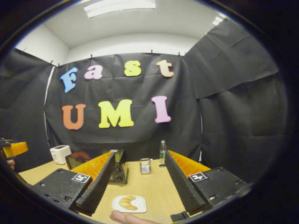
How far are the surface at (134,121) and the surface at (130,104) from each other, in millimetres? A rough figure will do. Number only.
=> 212
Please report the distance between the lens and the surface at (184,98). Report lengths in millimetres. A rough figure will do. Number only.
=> 1049
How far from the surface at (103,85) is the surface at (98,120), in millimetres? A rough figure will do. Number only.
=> 453
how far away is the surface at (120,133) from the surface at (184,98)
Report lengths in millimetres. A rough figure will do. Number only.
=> 788
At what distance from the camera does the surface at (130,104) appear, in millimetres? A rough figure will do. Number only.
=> 1007
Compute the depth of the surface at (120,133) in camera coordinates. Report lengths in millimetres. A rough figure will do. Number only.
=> 913
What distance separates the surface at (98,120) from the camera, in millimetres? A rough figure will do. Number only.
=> 908
